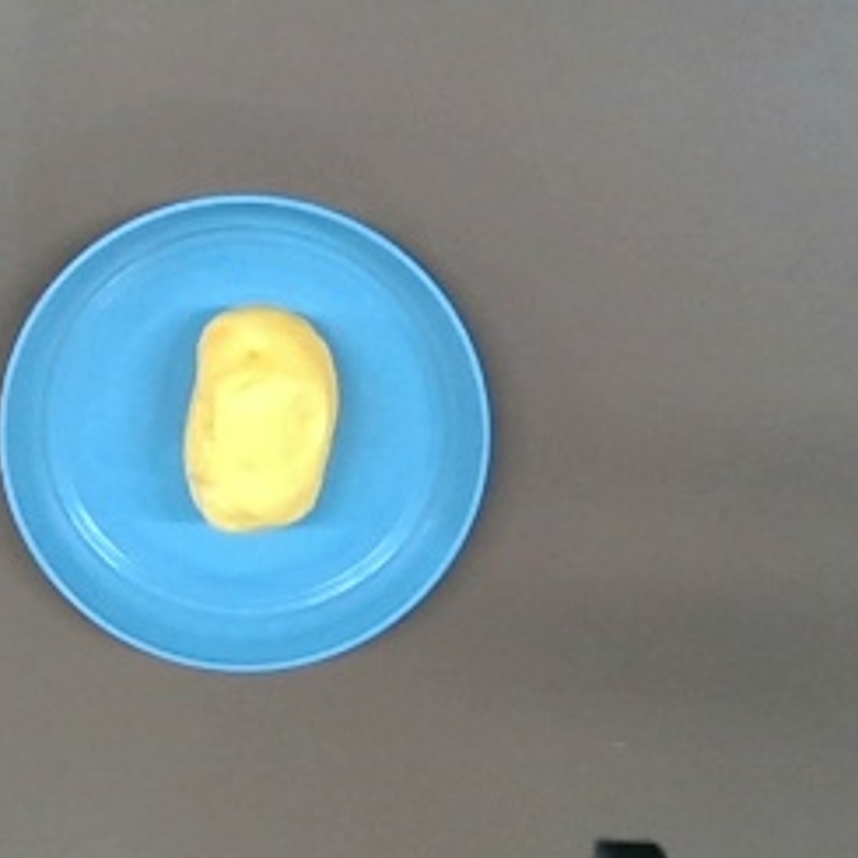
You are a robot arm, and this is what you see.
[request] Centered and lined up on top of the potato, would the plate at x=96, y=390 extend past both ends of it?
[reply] yes
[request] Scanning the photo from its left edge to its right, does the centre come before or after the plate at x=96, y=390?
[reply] after
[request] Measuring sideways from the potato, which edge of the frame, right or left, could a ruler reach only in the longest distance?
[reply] right
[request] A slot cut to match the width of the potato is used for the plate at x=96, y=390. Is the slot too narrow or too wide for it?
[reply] too narrow
